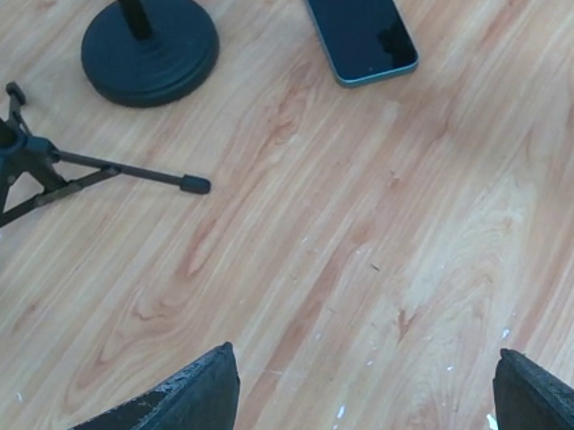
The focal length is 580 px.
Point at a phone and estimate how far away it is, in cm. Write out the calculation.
Position in the image: (356, 21)
Endpoints: (318, 32), (393, 4)
Size in pixels = √((393 − 318)² + (32 − 4)²) = 80 px
True size ≈ 6.9 cm
Distance from the camera = focal length × true size / size in pixels = 580 × 6.9 / 80 = 50.0 cm
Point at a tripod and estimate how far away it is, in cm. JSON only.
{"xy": [16, 167], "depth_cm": 37.6}
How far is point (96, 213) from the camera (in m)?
0.43
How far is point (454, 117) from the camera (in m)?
0.46
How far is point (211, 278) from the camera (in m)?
0.42
